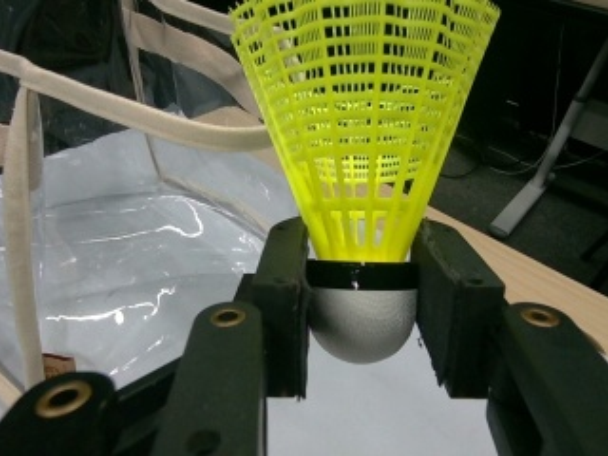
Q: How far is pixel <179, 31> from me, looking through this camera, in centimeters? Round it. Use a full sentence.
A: Pixel <179, 31> has a depth from the camera of 32 cm.
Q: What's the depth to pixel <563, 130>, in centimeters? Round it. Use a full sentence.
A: Pixel <563, 130> sits 134 cm from the camera.
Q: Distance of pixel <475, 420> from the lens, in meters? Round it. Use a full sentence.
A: From where the picture was taken, pixel <475, 420> is about 0.27 m away.
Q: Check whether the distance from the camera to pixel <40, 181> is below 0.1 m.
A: No
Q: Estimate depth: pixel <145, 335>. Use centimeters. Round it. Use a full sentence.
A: From the viewpoint of this photo, pixel <145, 335> is 32 cm away.
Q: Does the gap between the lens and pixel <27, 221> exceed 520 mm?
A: No
